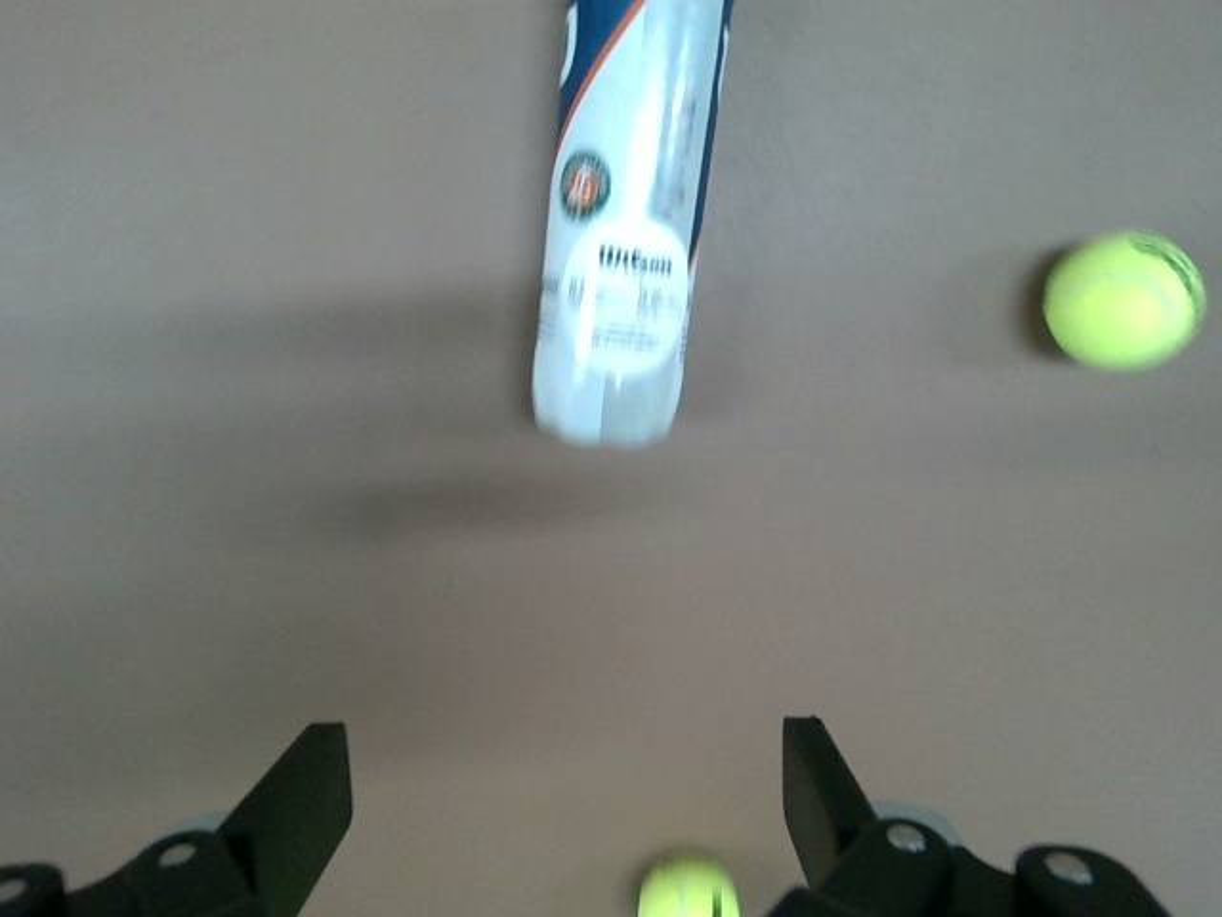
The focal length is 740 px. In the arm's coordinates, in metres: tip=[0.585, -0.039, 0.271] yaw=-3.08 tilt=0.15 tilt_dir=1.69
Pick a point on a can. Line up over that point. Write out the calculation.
Can: pixel (631, 249)
Going straight down, the gripper lands at: (586, 442)
Offset right in the picture ≈ 0.022 m
Offset up in the picture ≈ 0.105 m
Picture right, in the arm's axes = (cos(yaw), sin(yaw)) = (cos(-3.08), sin(-3.08)) = (-0.998, -0.062)
Picture up, in the arm's axes = (-sin(yaw), cos(yaw)) = (0.062, -0.998)
Move = offset right × picture right + offset up × picture up = 0.022 × (-0.998, -0.062) + 0.105 × (0.062, -0.998) = (-0.015, -0.106) m
New position = tip + move = (0.585, -0.039) + (-0.015, -0.106) = (0.570, -0.145) m
Distance to move = √((-0.015)² + (-0.106)²) = 0.107 m
Lined up to begin with (within 0.02 m)? 0.107 ≥ 0.02, so no
